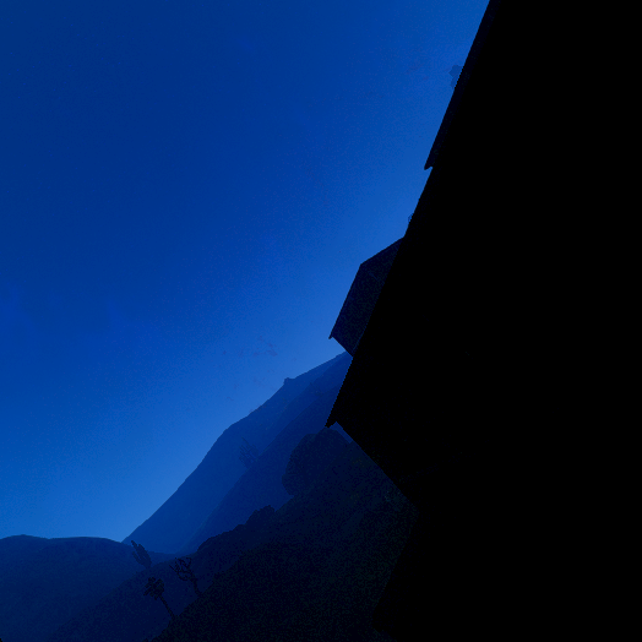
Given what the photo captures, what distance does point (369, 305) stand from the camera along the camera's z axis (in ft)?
83.2

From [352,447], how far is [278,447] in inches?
1463

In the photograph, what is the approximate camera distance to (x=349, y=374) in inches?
267

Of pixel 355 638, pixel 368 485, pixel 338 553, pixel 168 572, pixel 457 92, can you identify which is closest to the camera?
pixel 457 92

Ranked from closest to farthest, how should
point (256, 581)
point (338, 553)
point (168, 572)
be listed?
1. point (256, 581)
2. point (338, 553)
3. point (168, 572)

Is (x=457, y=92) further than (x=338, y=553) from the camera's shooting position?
No

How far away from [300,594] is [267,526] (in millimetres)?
19586

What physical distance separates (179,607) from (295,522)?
47.4ft

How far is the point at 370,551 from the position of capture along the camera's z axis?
22.3 m

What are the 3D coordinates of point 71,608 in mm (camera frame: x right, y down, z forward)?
(-31253, 36035, 49659)

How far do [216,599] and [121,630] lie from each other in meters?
24.8

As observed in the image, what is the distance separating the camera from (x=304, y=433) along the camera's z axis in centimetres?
7759

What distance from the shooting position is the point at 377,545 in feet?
72.2

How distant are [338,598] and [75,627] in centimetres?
3849

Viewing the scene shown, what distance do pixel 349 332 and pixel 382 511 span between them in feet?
43.4

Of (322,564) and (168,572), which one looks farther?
(168,572)

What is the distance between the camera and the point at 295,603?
2419cm

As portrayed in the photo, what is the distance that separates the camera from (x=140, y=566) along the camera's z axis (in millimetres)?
64038

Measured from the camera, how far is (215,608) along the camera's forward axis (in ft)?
82.4

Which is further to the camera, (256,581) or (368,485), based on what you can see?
(368,485)

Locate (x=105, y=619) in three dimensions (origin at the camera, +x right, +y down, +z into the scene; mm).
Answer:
(-22944, 31846, 42372)

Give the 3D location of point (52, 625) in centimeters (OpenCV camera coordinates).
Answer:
(-3277, 3712, 4829)

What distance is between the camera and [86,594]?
51506 millimetres
